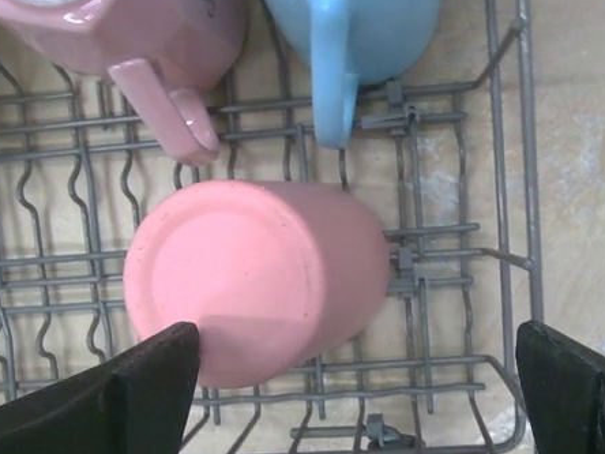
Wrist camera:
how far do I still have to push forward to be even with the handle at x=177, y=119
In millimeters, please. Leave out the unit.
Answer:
109
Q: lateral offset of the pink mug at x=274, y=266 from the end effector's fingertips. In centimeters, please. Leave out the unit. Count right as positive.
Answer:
-2.3
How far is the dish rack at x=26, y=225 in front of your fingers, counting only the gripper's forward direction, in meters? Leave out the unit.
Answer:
0.129
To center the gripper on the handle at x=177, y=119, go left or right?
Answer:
left
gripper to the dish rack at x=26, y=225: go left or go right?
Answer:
left
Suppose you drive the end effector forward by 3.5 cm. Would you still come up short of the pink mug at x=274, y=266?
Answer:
no
